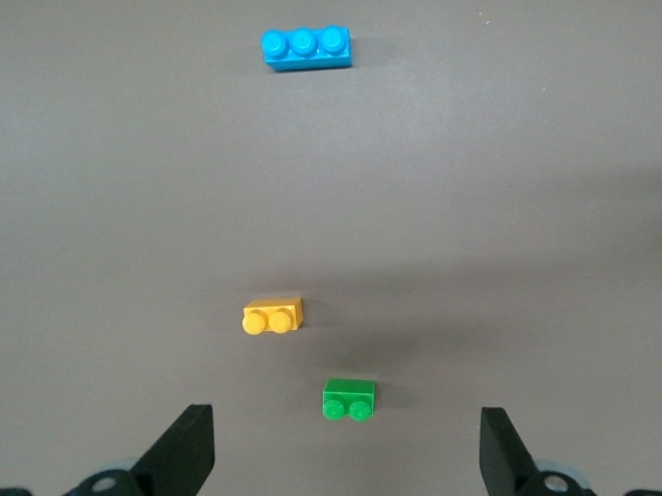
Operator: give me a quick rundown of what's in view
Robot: Three toy building bricks, one blue, one yellow and one green, are spread out on a plain grey surface. Two black gripper fingers show at the bottom corners of the frame.
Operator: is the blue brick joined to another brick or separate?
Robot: separate, on its own
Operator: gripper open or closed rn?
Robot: It's open, with the two fingers spread well apart.
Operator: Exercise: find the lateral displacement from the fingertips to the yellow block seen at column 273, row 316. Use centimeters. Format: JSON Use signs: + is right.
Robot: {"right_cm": -11.2}
